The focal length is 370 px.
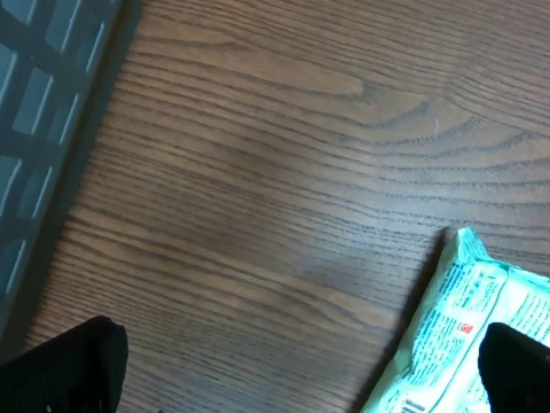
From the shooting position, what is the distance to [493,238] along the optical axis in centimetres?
20.5

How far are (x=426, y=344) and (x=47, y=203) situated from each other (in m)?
0.20

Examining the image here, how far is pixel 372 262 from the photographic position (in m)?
0.21

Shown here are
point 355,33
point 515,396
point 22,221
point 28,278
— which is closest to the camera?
point 515,396

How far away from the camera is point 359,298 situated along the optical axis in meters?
0.21

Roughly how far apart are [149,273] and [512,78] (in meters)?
0.24

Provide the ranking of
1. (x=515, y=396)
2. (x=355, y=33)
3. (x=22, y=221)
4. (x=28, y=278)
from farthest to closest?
(x=355, y=33) > (x=28, y=278) > (x=22, y=221) > (x=515, y=396)

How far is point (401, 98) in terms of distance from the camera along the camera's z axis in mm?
215

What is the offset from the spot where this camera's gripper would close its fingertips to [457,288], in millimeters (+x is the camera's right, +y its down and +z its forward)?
(86, 7, 85)

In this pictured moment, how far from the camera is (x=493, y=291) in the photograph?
17.5 cm

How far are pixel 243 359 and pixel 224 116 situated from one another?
0.14m

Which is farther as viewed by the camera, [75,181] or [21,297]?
[75,181]

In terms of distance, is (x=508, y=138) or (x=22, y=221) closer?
(x=22, y=221)

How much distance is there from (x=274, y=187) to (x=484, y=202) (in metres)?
0.12

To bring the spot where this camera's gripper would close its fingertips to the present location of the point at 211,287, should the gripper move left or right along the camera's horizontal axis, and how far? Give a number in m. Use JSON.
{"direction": "left", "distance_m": 0.042}

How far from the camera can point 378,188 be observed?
0.21 metres

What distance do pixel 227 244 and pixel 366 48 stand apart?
0.466ft

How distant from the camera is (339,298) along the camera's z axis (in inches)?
8.28

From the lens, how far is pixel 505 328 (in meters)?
0.08

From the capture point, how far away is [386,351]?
206mm

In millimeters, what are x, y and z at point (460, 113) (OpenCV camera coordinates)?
(109, -55, 211)

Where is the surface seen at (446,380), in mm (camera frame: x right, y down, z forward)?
(87, 88, 183)

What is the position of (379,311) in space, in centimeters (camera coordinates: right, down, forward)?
(6.0, 6.0, 20.8)

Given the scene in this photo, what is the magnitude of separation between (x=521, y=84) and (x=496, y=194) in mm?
68

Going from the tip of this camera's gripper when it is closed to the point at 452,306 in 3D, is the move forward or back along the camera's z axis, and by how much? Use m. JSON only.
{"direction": "forward", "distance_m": 0.086}

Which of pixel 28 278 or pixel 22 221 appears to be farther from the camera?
pixel 28 278

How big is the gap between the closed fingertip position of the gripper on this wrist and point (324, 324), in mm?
122
